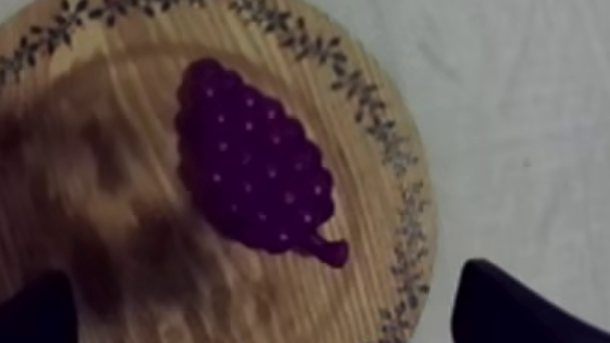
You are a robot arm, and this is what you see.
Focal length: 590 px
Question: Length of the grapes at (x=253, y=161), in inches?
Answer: 5.8 inches

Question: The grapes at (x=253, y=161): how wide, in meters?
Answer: 0.084 meters

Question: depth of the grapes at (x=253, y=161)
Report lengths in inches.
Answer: 14.6 inches

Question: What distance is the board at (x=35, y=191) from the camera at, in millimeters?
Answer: 350 millimeters

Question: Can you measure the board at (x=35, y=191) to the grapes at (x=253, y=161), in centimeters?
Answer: 14.1 centimeters

